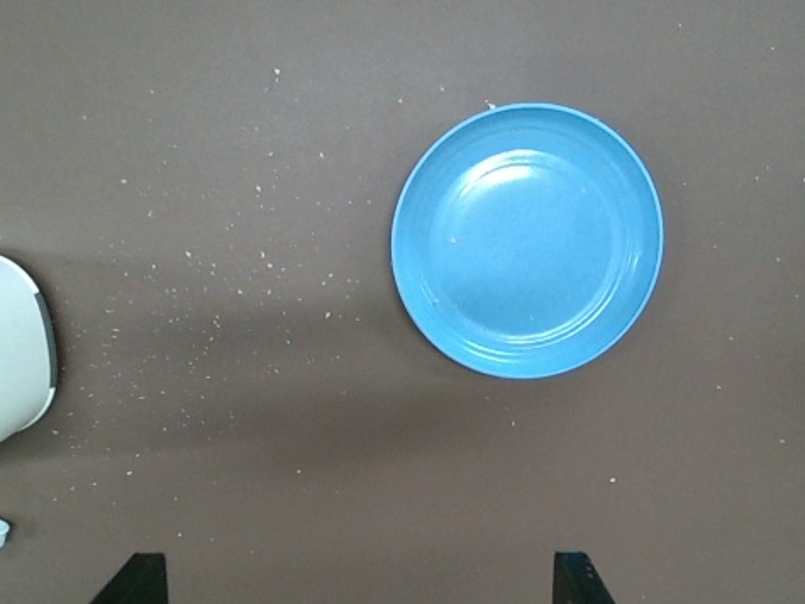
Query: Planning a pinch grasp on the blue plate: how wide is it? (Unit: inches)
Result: 7.8
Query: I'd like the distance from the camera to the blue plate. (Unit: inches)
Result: 19.3
